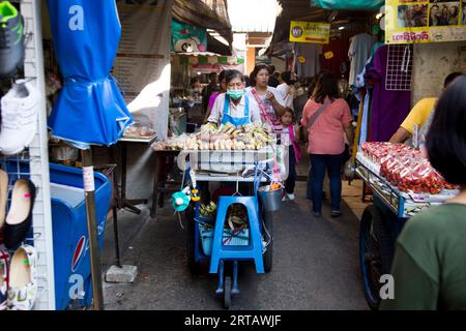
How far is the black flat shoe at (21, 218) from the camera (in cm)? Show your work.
Edges: (28, 179), (11, 249)
Real size across the view ≈ 39.4 cm
Apparent size = √((28 - 11)² + (249 - 179)²) = 72 px
Focal length ≈ 430 px
Depth = focal length · real size / apparent size = 430 · 39.4 / 72 = 235.3 cm
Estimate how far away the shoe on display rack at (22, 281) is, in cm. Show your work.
Edges: (23, 245), (22, 310)
Real size across the view ≈ 36.2 cm
Apparent size = √((23 - 22)² + (310 - 245)²) = 65 px
Depth = focal length · real size / apparent size = 430 · 36.2 / 65 = 239.5 cm
